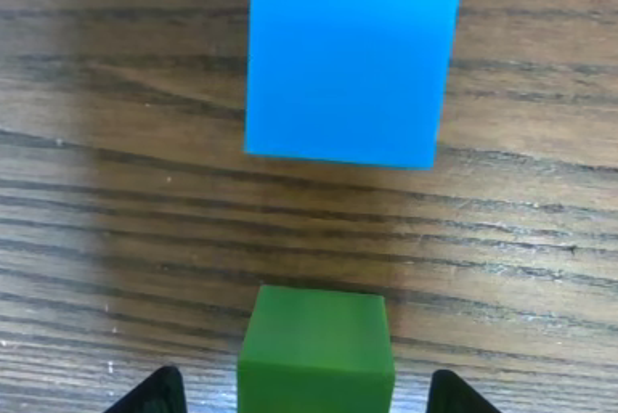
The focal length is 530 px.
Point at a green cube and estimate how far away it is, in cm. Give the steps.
Location: (317, 362)
Edge pixels: (238, 378), (390, 393)
Apparent size = sqrt((390 - 238)**2 + (393 - 378)**2) = 153 px
Real size ~ 2.4 cm
Distance from the camera = focal length * real size / apparent size = 530 * 2.4 / 153 = 8.3 cm
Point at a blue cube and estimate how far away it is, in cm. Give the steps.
Location: (353, 10)
Edge pixels: (250, 49), (446, 65)
Apparent size = sqrt((446 - 250)**2 + (65 - 49)**2) = 197 px
Real size ~ 2.5 cm
Distance from the camera = focal length * real size / apparent size = 530 * 2.5 / 197 = 6.7 cm
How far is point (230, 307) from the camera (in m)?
0.111
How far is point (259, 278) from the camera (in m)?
0.108
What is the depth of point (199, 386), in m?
0.119
